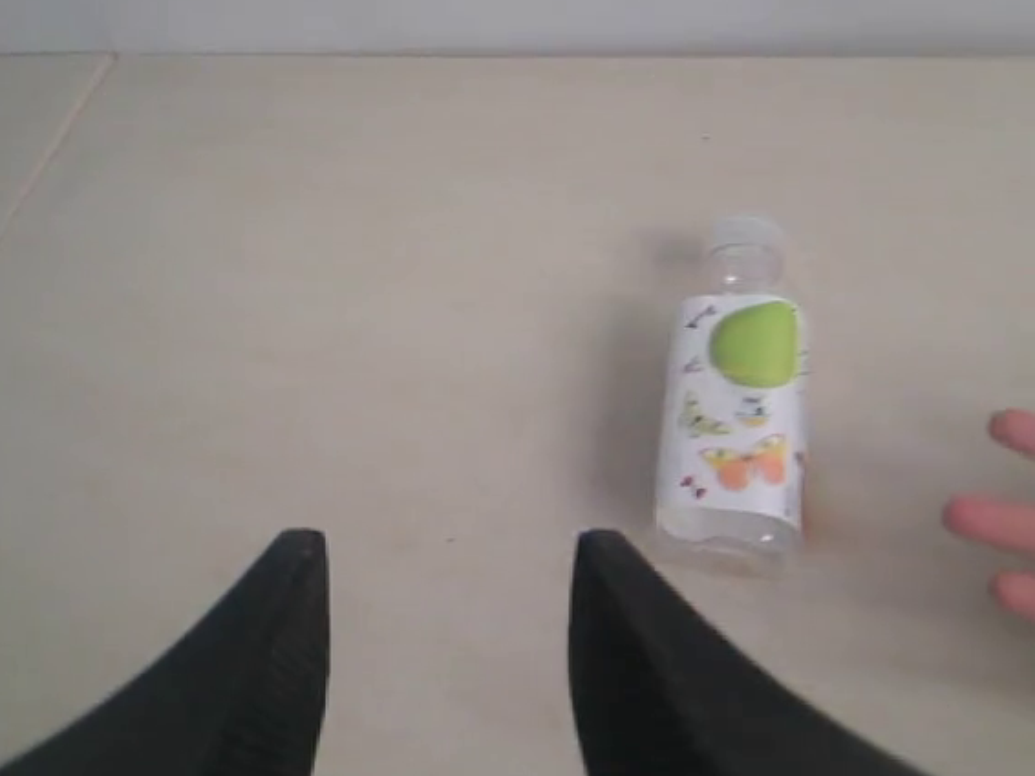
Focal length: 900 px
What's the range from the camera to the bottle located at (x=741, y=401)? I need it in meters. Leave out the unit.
0.412
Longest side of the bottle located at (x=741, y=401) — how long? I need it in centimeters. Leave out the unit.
17.6
